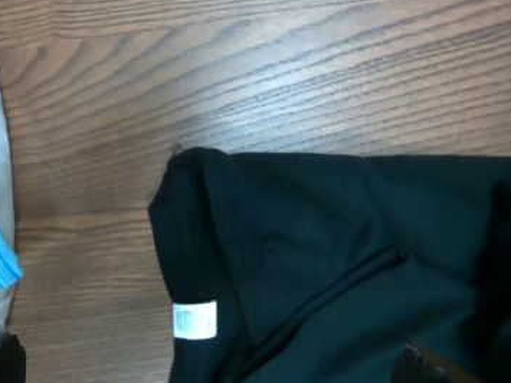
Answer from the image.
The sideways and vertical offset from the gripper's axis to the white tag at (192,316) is 1.2 cm to the left and 13.4 cm down.
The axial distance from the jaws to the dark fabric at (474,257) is 20.9 cm.
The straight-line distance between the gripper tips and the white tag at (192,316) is 21.6 cm.
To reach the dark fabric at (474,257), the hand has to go right.
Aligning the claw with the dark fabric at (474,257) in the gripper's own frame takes 18.9 cm to the right and 11.5 cm down.
